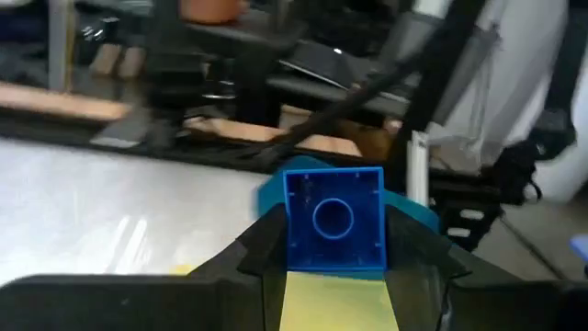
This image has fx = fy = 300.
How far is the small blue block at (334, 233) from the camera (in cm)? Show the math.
Physical span ≈ 3.4 cm
Edge pixels: (332, 168), (336, 272)
Apparent span = √((336 − 332)² + (272 − 168)²) = 104 px
Distance from the camera = focal length × physical span / apparent span = 300 × 3.4 / 104 = 9.8 cm
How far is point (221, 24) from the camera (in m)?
0.668
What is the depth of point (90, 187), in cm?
35.0
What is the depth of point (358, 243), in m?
0.099
